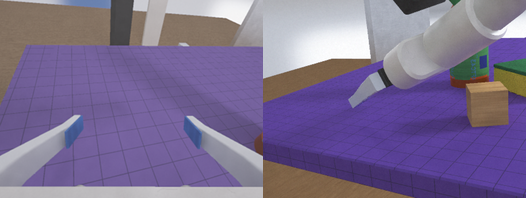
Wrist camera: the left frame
### Which sits in front relative to the camera, pixel (3, 82) or pixel (26, 122)? Return JSON.
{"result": "pixel (26, 122)"}

### Pixel (160, 123): how much farther than pixel (18, 137)? In inches, please. Return JSON.
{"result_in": 1.5}

### the depth at pixel (143, 144)? In inches, please. Return JSON.
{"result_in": 7.1}

